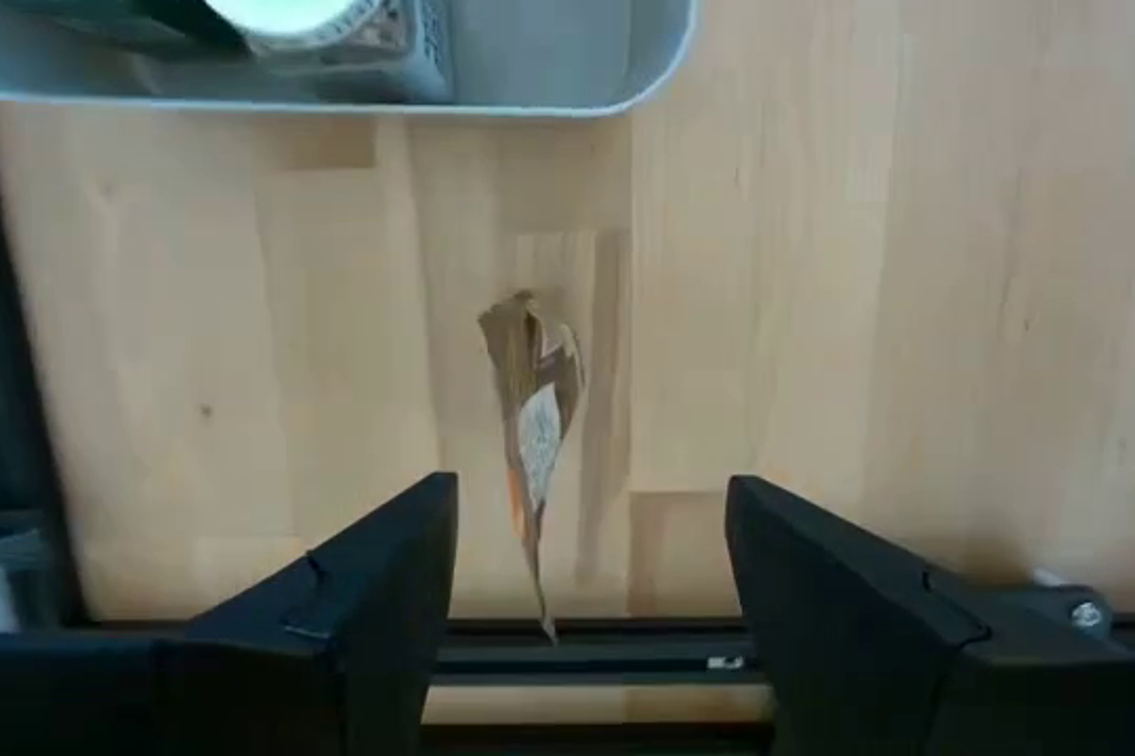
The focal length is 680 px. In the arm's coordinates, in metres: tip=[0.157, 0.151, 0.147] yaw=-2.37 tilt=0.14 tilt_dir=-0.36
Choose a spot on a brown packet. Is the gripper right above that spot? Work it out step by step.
Brown packet: pixel (543, 374)
Where the gripper would land: (579, 347)
Gap right in the image ≈ -0.011 m
Gap up in the image ≈ 0.000 m
Image right, in the arm's axes = (cos(yaw), sin(yaw)) = (cos(-2.37), sin(-2.37)) = (-0.717, -0.697)
Image up, in the arm's axes = (-sin(yaw), cos(yaw)) = (0.697, -0.717)
Move = gap right · image right + gap up · image up = -0.011 · (-0.717, -0.697) + 0.000 · (0.697, -0.717) = (0.008, 0.008) m
New position = tip + move = (0.157, 0.151) + (0.008, 0.008) = (0.165, 0.159) m
Distance to move = √(0.008² + 0.008²) = 0.011 m
Lined up (within 0.02 m)? 0.011 < 0.02, so yes
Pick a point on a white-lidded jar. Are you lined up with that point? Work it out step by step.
White-lidded jar: pixel (364, 45)
Where the gripper would land: (579, 347)
Gap right in the image ≈ -0.051 m
Gap up in the image ≈ 0.085 m
Image right, in the arm's axes = (cos(yaw), sin(yaw)) = (cos(-2.37), sin(-2.37)) = (-0.717, -0.697)
Image up, in the arm's axes = (-sin(yaw), cos(yaw)) = (0.697, -0.717)
Move = gap right · image right + gap up · image up = -0.051 · (-0.717, -0.697) + 0.085 · (0.697, -0.717) = (0.096, -0.025) m
New position = tip + move = (0.157, 0.151) + (0.096, -0.025) = (0.253, 0.126) m
Distance to move = √(0.096² + (-0.025)²) = 0.099 m
Lined up (within 0.02 m)? 0.099 ≥ 0.02, so no
